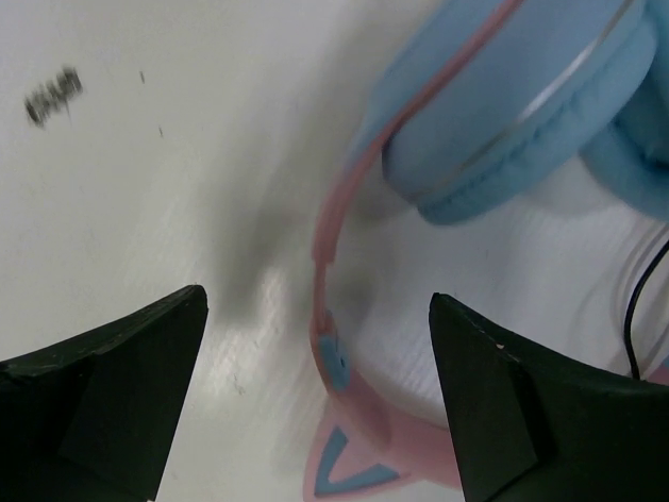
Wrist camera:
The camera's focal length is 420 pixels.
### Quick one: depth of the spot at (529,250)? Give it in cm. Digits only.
18.5

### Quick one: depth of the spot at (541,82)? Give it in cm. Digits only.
10.1

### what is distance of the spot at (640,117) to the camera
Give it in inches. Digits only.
5.9

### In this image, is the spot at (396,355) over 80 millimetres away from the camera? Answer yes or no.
Yes.

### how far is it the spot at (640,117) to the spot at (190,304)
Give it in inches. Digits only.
6.7

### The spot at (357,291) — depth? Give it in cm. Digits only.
18.7

